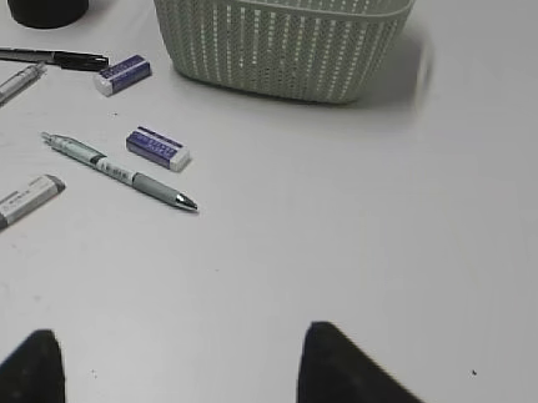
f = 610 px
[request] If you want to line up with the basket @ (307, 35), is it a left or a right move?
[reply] Right.
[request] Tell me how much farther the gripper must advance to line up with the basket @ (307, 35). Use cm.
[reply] 37.5 cm.
